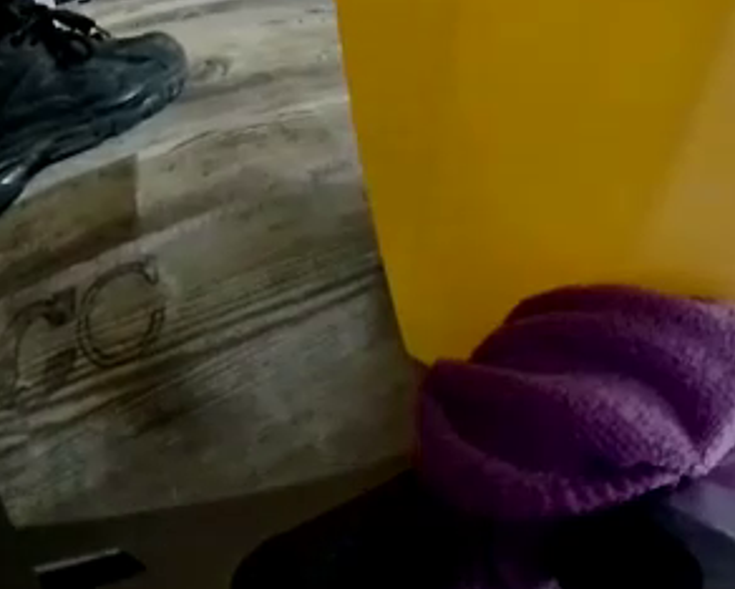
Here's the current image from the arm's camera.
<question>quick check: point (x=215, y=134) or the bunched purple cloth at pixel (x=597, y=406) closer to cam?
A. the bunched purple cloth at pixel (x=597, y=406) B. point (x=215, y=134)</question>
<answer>A</answer>
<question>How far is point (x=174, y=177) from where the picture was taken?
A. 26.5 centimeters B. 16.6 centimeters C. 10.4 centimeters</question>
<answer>A</answer>
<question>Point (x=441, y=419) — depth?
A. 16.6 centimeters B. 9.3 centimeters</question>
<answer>B</answer>
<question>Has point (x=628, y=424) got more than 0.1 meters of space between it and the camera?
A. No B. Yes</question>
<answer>A</answer>
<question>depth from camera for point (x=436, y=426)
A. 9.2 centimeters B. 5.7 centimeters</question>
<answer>A</answer>
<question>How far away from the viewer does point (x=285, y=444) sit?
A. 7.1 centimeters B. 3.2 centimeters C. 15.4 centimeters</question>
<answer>C</answer>
